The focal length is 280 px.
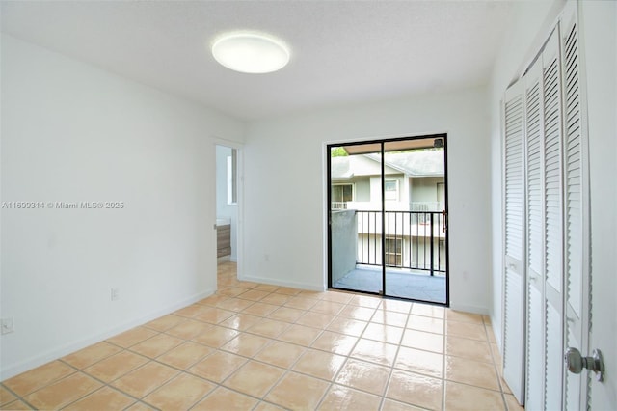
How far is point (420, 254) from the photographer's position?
462 centimetres

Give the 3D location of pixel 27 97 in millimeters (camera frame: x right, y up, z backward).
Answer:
(-2194, 839, -2223)

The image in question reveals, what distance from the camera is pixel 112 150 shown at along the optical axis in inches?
110

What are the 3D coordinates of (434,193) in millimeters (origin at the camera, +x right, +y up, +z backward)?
(1632, 156, -3693)

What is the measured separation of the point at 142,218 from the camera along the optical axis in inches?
120

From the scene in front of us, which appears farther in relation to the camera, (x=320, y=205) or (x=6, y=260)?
(x=320, y=205)

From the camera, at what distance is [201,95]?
3432mm

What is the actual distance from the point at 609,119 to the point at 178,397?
2459 mm

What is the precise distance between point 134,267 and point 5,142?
4.86ft

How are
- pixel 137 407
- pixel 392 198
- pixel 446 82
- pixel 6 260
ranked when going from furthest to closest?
1. pixel 392 198
2. pixel 446 82
3. pixel 6 260
4. pixel 137 407

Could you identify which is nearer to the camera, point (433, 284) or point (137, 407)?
point (137, 407)

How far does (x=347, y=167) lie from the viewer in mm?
4152

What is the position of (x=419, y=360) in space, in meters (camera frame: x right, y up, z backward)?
(0.90, -1.25, -2.29)

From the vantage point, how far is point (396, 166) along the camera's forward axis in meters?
3.81

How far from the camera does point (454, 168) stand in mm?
3316

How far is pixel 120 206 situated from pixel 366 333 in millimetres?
2749

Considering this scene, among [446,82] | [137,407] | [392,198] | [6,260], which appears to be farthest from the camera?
[392,198]

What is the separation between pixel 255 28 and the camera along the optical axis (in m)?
2.05

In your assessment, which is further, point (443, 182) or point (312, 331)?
point (443, 182)

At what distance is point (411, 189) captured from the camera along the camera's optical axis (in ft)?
12.7

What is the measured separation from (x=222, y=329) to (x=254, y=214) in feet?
6.56

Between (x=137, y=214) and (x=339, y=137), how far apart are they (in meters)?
2.63

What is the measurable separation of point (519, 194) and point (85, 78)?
11.7 feet
